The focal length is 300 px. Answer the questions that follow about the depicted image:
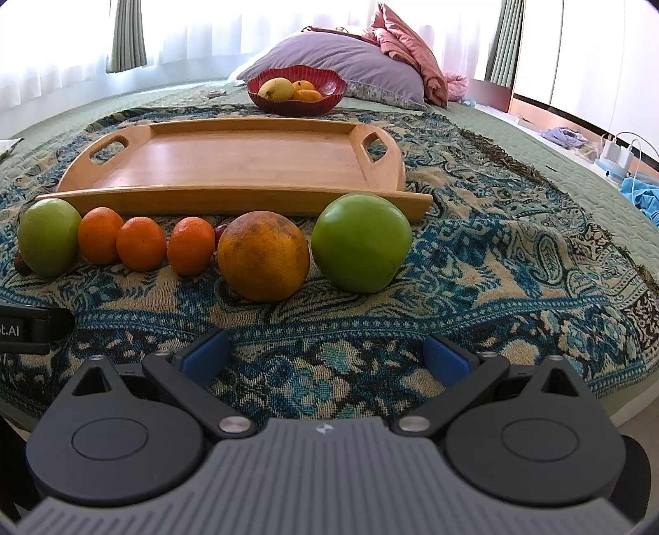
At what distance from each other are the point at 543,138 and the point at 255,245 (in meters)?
1.24

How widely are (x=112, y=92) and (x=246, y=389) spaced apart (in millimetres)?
2044

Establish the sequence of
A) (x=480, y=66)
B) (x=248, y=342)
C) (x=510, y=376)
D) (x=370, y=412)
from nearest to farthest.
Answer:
(x=510, y=376) < (x=370, y=412) < (x=248, y=342) < (x=480, y=66)

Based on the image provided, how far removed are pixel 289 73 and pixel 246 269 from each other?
0.69m

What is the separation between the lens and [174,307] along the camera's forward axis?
0.502ft

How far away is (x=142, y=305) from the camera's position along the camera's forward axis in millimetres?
151

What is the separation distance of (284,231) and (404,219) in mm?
65

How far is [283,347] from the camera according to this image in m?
0.14

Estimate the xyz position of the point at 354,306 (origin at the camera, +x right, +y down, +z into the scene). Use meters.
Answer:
(0.015, 0.024, 0.165)

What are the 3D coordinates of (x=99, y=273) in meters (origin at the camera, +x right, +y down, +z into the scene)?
(-0.151, 0.007, 0.164)

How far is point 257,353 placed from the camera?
138 mm

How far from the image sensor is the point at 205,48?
1.34 m

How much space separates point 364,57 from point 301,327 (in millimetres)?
1021

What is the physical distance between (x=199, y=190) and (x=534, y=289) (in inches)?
10.16

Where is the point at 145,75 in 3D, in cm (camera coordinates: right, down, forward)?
(-110.7, -114.4, 138.1)

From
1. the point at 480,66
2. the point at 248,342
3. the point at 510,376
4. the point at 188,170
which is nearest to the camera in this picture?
the point at 510,376

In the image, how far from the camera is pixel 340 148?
0.36 meters

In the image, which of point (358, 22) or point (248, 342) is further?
point (358, 22)

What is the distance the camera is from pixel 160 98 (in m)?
0.83

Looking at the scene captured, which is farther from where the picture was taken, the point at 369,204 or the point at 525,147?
the point at 525,147

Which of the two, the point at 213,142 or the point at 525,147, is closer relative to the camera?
the point at 213,142

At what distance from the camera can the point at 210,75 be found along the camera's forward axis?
1.45 m

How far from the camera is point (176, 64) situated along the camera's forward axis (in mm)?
1380
